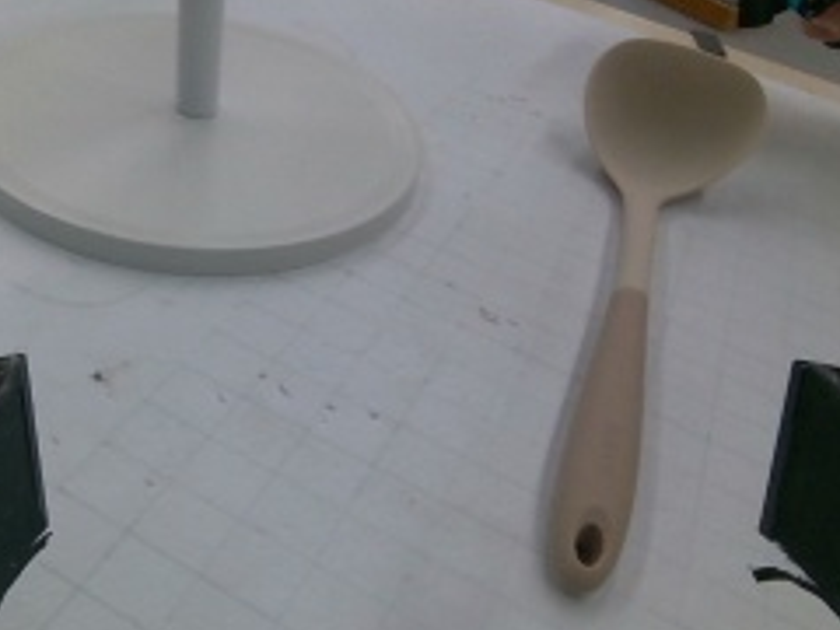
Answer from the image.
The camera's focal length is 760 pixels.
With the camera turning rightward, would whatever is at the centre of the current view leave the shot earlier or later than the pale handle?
Earlier
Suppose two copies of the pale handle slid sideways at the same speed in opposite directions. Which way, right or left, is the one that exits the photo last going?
Left
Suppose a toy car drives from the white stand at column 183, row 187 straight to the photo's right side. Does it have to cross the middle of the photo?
Yes
